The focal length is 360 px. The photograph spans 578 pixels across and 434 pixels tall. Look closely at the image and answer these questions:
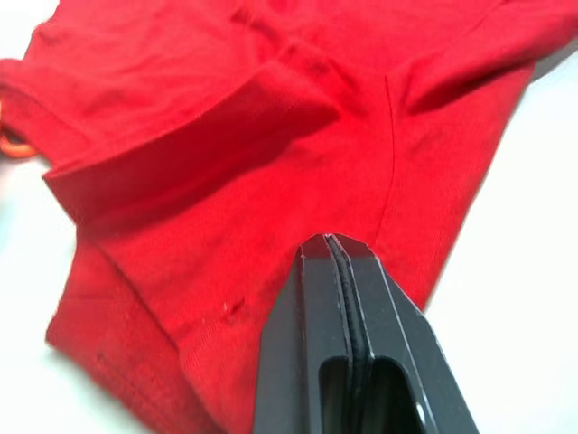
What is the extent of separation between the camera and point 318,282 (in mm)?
68

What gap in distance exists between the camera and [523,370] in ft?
0.297

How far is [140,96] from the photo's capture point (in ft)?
0.538

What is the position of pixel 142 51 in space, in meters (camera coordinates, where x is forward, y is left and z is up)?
(0.190, 0.078, 0.089)

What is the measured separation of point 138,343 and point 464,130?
12.4 centimetres

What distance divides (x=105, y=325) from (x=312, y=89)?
0.100m

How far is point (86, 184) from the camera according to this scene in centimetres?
10.6

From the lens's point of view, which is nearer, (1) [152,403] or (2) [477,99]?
(1) [152,403]

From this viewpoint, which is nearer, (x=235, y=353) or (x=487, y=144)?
(x=235, y=353)

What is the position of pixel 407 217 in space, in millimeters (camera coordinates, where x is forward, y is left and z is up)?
(105, -36, 0)

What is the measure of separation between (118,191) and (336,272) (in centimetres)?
7.5

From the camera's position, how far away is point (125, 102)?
0.163 m

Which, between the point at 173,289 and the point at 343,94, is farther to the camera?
the point at 343,94

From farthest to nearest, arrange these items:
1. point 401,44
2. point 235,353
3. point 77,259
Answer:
1. point 401,44
2. point 77,259
3. point 235,353

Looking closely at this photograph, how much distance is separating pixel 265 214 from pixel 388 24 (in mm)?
124

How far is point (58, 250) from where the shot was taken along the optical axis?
0.129 metres

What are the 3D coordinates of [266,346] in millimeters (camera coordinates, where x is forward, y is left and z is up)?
(61, 4, -22)

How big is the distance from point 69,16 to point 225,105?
0.192 m

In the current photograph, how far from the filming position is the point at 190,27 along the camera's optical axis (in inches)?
7.93

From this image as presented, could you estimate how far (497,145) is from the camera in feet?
0.410

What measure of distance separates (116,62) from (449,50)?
0.534 ft

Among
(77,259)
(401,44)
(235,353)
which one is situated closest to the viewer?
(235,353)

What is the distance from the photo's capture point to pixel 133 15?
8.63 inches
